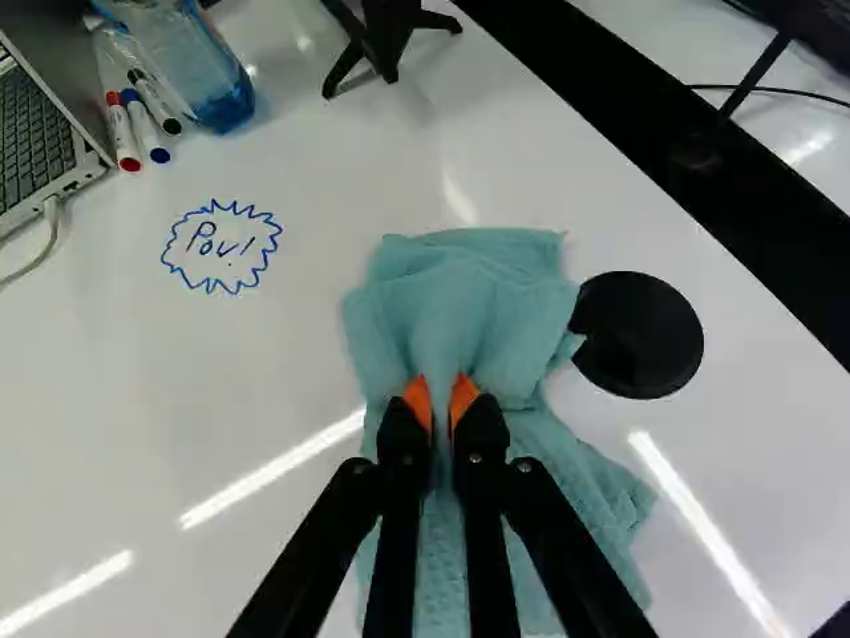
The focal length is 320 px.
- In terms of width, is the black disc smaller than 1 inch?
= No
- To reach the blue ink drawing, does the towel @ (x=465, y=299) need to go left or right, judging by the image?
= left
- Image-space vertical direction of the blue-tinted bottle relative to the black disc: up or down?
= up
- i want the black disc @ (x=638, y=336) where the blue ink drawing @ (x=222, y=247) is. how far left/right, up/down and forward/back in camera terms? Measure in inches.
= left: 12.5, up: 3.0 and forward: 2.3
